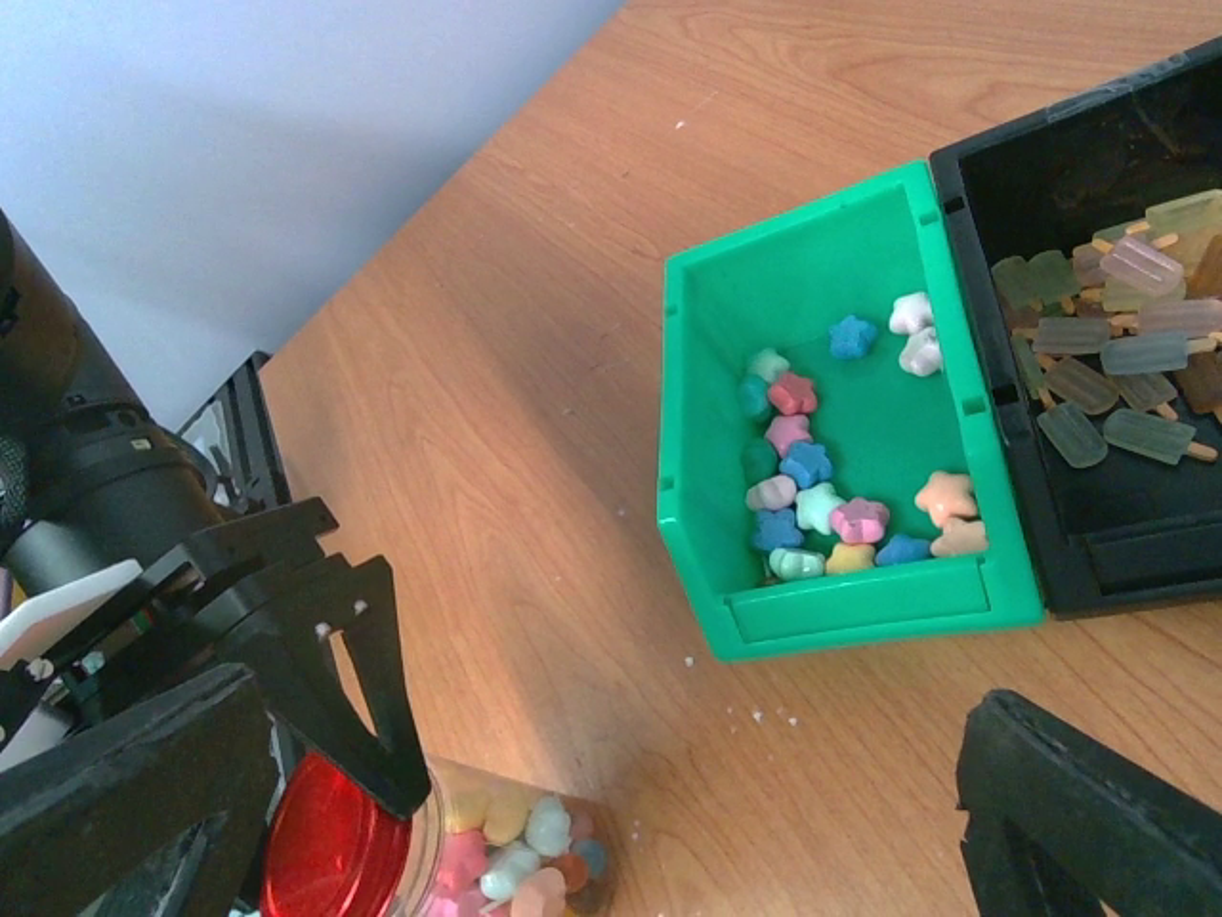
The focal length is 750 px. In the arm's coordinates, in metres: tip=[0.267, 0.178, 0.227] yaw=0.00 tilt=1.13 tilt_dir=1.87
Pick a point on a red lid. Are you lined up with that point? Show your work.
Red lid: pixel (337, 851)
Going straight down, the gripper lands at: (961, 873)
Error right in the picture ≈ -0.152 m
Error up in the picture ≈ 0.000 m
Picture right, in the arm's axes = (cos(yaw), sin(yaw)) = (cos(0.00), sin(0.00)) = (1.000, 0.000)
Picture up, in the arm's axes = (-sin(yaw), cos(yaw)) = (0.000, 1.000)
Move = error right × picture right + error up × picture up = -0.152 × (1.000, 0.000) + 0.000 × (0.000, 1.000) = (-0.152, 0.000) m
Target = tip + move = (0.267, 0.178) + (-0.152, 0.000) = (0.115, 0.178) m
Length of the move = √((-0.152)² + 0.000²) = 0.152 m
Lined up (within 0.02 m)? 0.152 ≥ 0.02, so no
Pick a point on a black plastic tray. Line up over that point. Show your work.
Black plastic tray: pixel (1127, 530)
Going straight down, the gripper lands at: (961, 873)
Error right in the picture ≈ 0.078 m
Error up in the picture ≈ 0.087 m
Picture right, in the arm's axes = (cos(yaw), sin(yaw)) = (cos(0.00), sin(0.00)) = (1.000, 0.000)
Picture up, in the arm's axes = (-sin(yaw), cos(yaw)) = (0.000, 1.000)
Move = error right × picture right + error up × picture up = 0.078 × (1.000, 0.000) + 0.087 × (0.000, 1.000) = (0.078, 0.087) m
Target = tip + move = (0.267, 0.178) + (0.078, 0.087) = (0.345, 0.265) m
Length of the move = √(0.078² + 0.087²) = 0.117 m
Lined up to begin with (within 0.02 m)? 0.117 ≥ 0.02, so no
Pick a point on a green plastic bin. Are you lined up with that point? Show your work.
Green plastic bin: pixel (770, 285)
Going straight down, the gripper lands at: (961, 873)
Error right in the picture ≈ -0.020 m
Error up in the picture ≈ 0.241 m
Picture right, in the arm's axes = (cos(yaw), sin(yaw)) = (cos(0.00), sin(0.00)) = (1.000, 0.000)
Picture up, in the arm's axes = (-sin(yaw), cos(yaw)) = (0.000, 1.000)
Move = error right × picture right + error up × picture up = -0.020 × (1.000, 0.000) + 0.241 × (0.000, 1.000) = (-0.020, 0.241) m
Target = tip + move = (0.267, 0.178) + (-0.020, 0.241) = (0.247, 0.419) m
Length of the move = √((-0.020)² + 0.241²) = 0.242 m
Lined up (within 0.02 m)? 0.242 ≥ 0.02, so no
